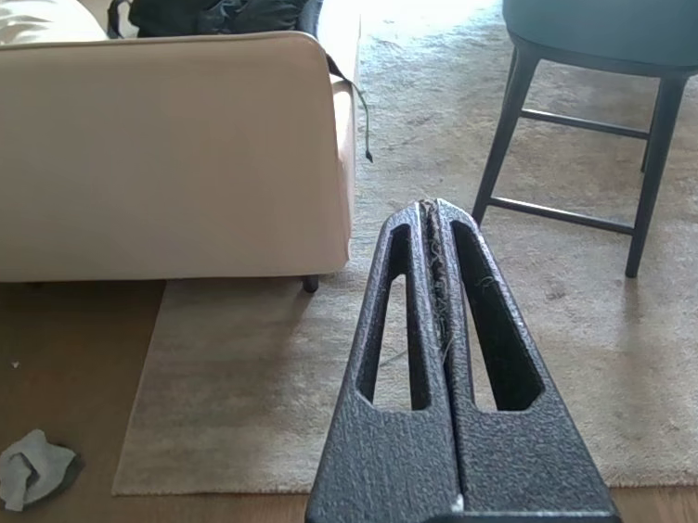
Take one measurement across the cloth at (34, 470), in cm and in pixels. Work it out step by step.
Real size ≈ 11.5 cm
Edges: (18, 440), (48, 496)
Size in the image = √((48 - 18)² + (496 - 440)²) = 64 px
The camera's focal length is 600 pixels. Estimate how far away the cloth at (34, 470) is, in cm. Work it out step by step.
Depth = focal length × real size / size in the image = 600 × 11.5 / 64 = 107.8 cm
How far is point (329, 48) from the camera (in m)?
1.179
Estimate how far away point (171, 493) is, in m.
1.073
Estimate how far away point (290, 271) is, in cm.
118.5
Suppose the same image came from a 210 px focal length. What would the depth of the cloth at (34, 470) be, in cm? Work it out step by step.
Depth = focal length × real size / size in the image = 210 × 11.5 / 64 = 37.7 cm
